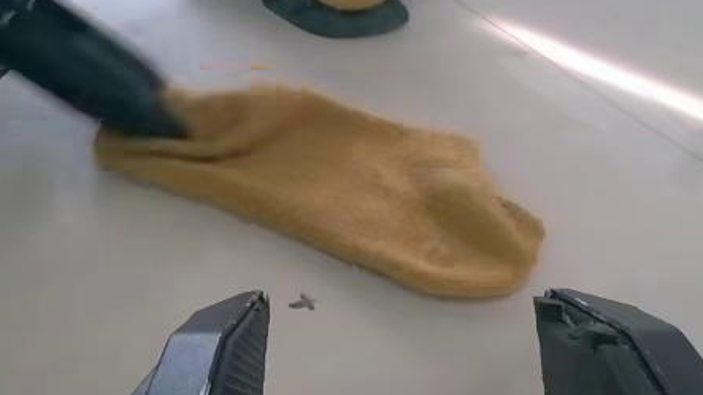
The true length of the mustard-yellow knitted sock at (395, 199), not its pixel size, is 15.0 centimetres.
